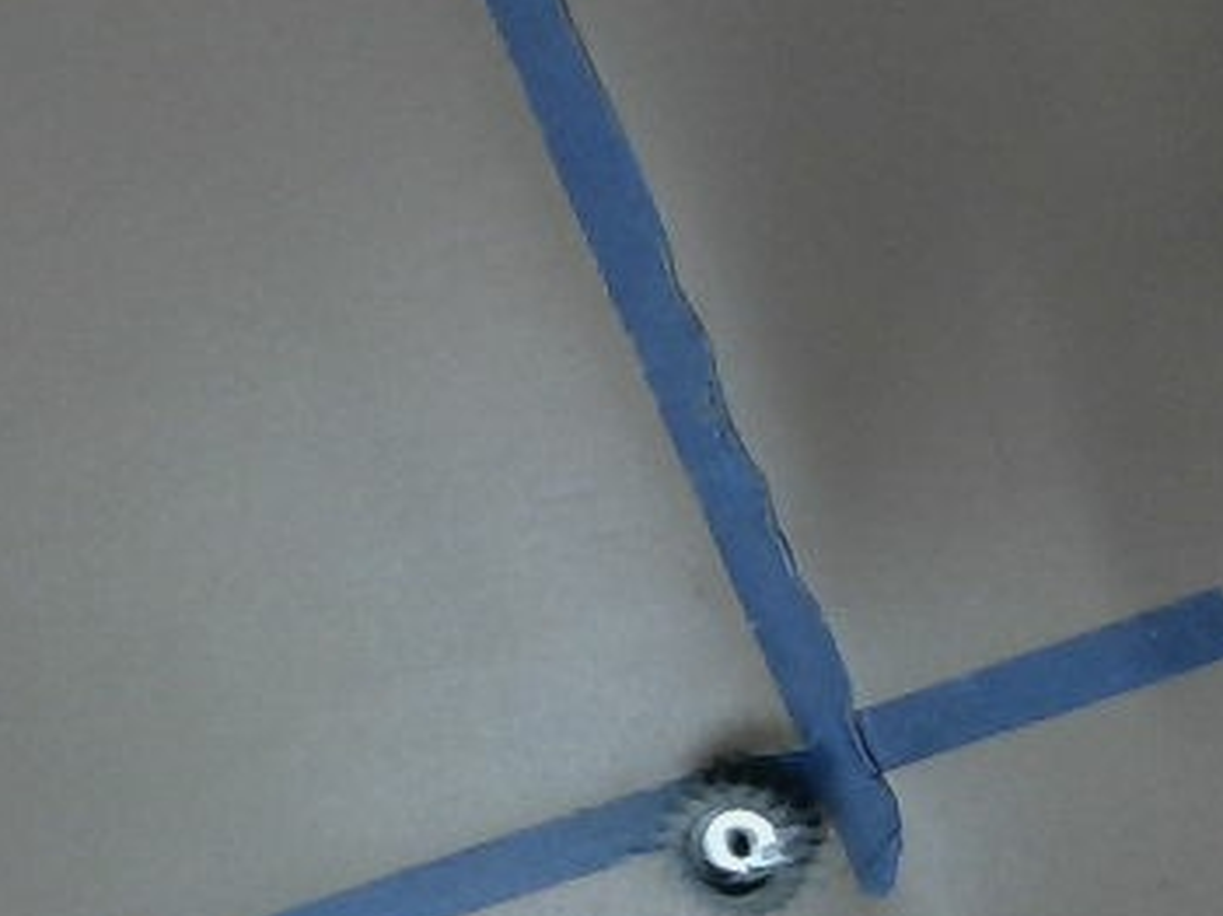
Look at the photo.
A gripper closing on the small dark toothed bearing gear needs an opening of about 2.1 cm.
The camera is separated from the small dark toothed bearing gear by 23.5 cm.
